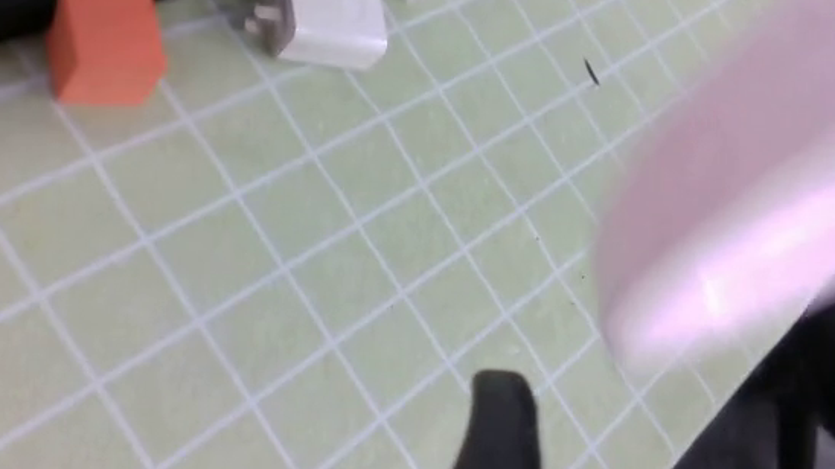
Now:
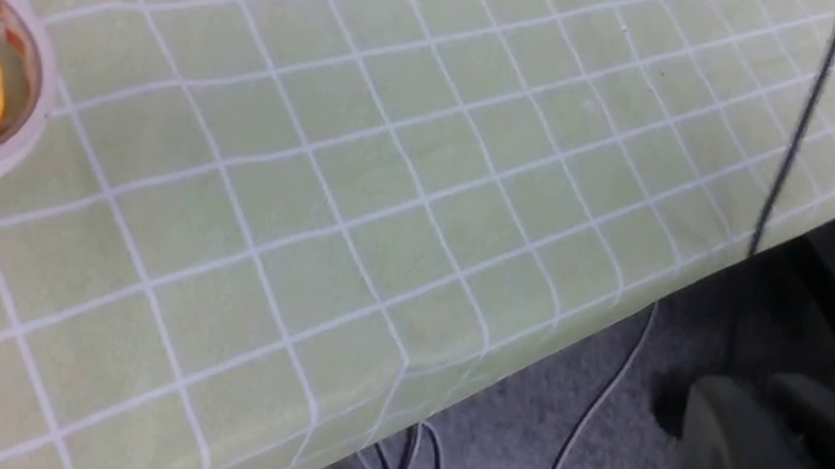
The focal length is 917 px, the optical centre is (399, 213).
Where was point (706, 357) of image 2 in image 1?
hidden
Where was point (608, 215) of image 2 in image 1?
out of view
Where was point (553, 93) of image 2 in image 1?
[475, 352]
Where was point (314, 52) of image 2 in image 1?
[200, 420]
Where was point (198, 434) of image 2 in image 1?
out of view
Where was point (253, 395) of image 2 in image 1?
out of view
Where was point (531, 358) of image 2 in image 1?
out of view
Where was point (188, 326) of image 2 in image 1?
out of view
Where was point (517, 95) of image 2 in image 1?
[437, 372]
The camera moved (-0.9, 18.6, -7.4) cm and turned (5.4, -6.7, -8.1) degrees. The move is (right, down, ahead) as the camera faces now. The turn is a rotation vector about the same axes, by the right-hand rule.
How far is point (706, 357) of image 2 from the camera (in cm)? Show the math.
In image 1: hidden, so can't triangulate
Depth ≈ 138.0 cm
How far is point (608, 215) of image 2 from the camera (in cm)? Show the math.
In image 1: out of view, so can't triangulate
Depth ≈ 49.6 cm
